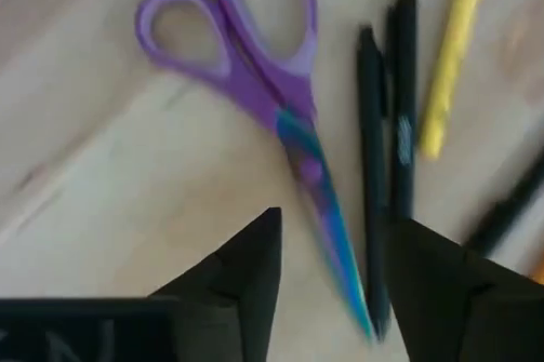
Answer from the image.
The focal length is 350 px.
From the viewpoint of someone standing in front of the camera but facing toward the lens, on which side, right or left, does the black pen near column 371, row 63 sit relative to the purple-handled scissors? left
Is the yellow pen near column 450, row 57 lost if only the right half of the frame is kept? no
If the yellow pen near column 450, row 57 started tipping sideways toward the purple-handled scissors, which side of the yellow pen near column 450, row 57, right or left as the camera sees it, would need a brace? left
